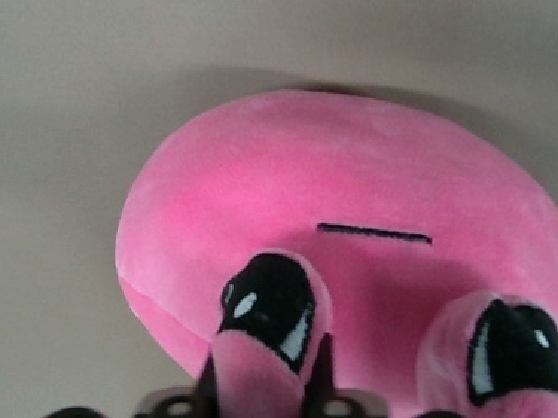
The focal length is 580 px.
Operator: am i right that the surface at [247, 8] is further from camera than the pink toy at [348, 194]
Yes or no?
Robot: Yes
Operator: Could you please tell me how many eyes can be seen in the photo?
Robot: Two eyes can be seen.
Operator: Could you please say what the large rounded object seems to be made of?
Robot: Soft, fuzzy fabric
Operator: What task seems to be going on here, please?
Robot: Gripping a stuffed toy
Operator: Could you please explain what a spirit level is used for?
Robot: A spirit level is used to check whether a surface is perfectly horizontal or vertical.
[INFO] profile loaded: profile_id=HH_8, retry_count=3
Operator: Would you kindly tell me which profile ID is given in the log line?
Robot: The profile ID is HH_8.
